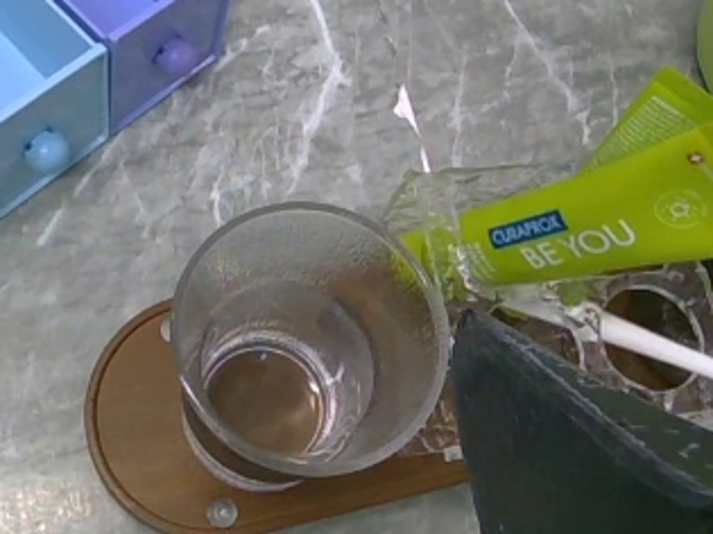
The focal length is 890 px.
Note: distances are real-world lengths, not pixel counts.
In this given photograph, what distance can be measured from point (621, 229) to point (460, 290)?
5.9 centimetres

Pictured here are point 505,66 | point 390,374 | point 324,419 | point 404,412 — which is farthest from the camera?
point 505,66

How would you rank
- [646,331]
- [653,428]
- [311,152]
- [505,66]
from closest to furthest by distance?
[653,428] < [646,331] < [311,152] < [505,66]

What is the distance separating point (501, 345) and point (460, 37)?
0.386m

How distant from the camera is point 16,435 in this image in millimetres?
358

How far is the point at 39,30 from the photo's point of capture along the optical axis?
381 millimetres

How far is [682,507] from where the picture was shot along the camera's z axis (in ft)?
0.257

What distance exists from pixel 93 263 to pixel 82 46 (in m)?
0.099

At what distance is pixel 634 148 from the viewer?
282 millimetres

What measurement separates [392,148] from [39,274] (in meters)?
0.185

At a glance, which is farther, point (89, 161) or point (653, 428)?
point (89, 161)

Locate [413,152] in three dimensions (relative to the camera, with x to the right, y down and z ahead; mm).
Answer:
(27, -58, 454)

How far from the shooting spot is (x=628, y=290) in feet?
1.080

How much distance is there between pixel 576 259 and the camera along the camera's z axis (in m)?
0.302

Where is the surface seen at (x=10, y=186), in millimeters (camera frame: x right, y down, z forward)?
(-152, -35, 372)

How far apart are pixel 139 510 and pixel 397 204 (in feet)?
0.504

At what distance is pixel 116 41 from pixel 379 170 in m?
0.151

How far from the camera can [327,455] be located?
0.274 m

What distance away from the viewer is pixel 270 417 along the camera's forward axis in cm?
35.5

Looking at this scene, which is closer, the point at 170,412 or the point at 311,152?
the point at 170,412

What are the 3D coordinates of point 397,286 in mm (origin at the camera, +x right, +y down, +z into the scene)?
(12, 6, 287)

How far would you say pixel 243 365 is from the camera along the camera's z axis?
14.02 inches

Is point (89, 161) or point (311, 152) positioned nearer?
point (89, 161)
